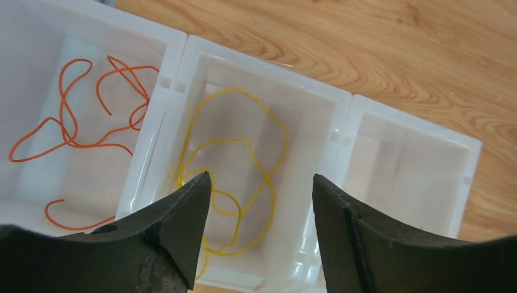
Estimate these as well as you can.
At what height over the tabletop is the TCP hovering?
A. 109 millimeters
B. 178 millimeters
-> A
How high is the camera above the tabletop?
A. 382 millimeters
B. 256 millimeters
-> B
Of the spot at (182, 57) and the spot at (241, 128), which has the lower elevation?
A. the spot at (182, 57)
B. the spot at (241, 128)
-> B
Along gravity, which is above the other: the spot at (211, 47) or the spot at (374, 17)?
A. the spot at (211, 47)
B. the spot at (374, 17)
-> A
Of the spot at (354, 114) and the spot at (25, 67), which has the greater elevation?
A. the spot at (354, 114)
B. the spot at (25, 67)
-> A
